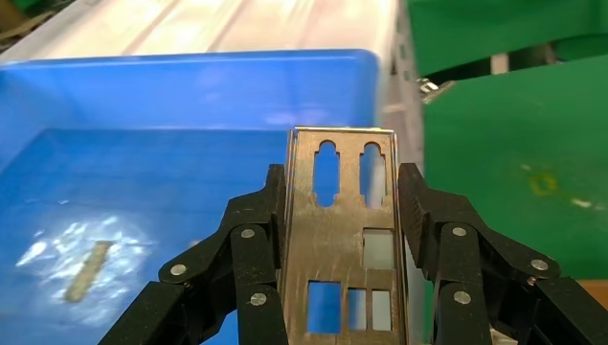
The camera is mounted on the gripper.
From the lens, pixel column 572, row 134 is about 62.0 cm away.
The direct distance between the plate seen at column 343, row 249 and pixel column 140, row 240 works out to 19.6 cm.
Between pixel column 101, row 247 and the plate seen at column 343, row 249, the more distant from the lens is pixel column 101, row 247.
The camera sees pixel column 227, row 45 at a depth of 51.9 cm.
